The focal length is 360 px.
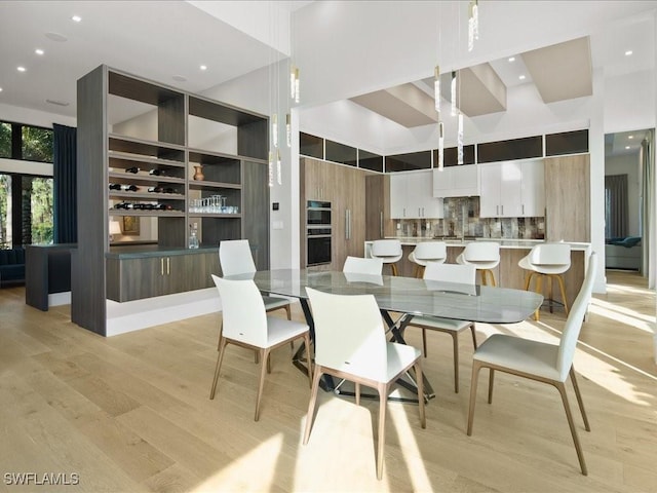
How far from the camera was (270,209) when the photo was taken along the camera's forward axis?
5.38 meters

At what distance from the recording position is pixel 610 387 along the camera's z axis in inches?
99.3

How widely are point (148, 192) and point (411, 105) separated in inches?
172

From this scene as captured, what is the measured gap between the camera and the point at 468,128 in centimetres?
704

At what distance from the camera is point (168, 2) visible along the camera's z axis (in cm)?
398

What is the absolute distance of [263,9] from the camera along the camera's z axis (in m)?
4.84

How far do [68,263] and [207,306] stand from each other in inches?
88.8

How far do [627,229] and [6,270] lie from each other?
14124mm

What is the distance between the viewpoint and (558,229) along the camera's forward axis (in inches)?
235

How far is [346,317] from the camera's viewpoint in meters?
1.75

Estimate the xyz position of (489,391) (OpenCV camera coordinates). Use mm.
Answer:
(1027, 929, 2324)

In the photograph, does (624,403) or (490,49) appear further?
(490,49)

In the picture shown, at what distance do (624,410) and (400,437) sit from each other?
4.75 ft

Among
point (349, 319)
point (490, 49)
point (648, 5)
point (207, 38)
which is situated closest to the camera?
point (349, 319)

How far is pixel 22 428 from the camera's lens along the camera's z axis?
2.05 metres

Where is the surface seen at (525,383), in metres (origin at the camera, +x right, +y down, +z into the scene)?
(1.41, 0.99, 2.61)

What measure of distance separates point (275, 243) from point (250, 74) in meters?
2.74

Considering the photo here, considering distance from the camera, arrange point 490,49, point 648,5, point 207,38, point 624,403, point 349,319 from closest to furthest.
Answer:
1. point 349,319
2. point 624,403
3. point 648,5
4. point 490,49
5. point 207,38

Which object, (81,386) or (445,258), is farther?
(445,258)

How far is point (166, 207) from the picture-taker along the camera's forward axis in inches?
175

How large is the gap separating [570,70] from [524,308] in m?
4.52

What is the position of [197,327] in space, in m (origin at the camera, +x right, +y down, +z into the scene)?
(-1.49, 0.92, 4.15)

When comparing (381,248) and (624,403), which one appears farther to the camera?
(381,248)
